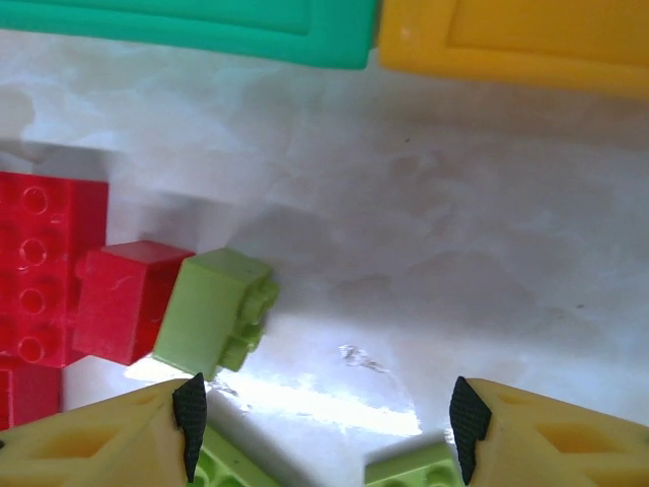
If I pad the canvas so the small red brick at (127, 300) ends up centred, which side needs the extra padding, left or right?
left
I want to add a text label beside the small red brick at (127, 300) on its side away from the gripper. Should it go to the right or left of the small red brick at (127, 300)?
left
